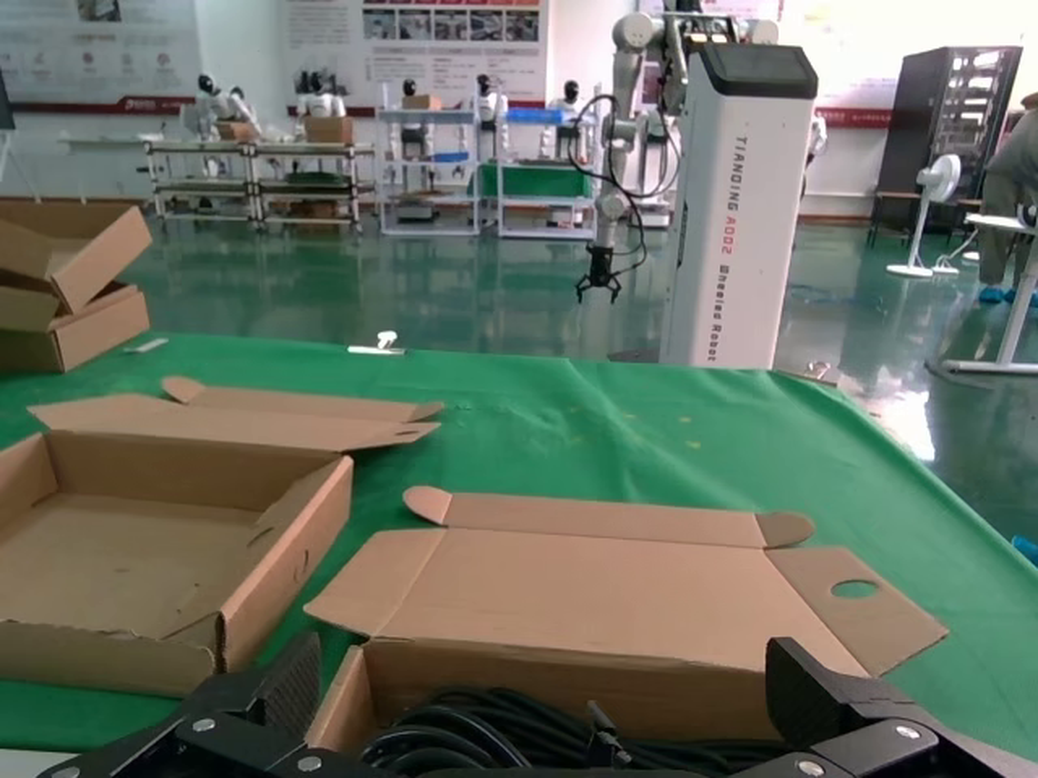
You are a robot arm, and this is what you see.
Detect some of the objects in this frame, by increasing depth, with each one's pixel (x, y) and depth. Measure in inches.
- black cable bundle: [458, 726], 10.6 in
- open cardboard box: [664, 618], 13.4 in
- open cardboard box: [148, 543], 17.1 in
- open cardboard box: [62, 305], 27.2 in
- white wheeled robot: [745, 112], 57.7 in
- white fan: [939, 180], 158.6 in
- black server rack: [947, 99], 192.5 in
- white metal shelf: [583, 213], 211.8 in
- white metal shelf: [401, 201], 212.1 in

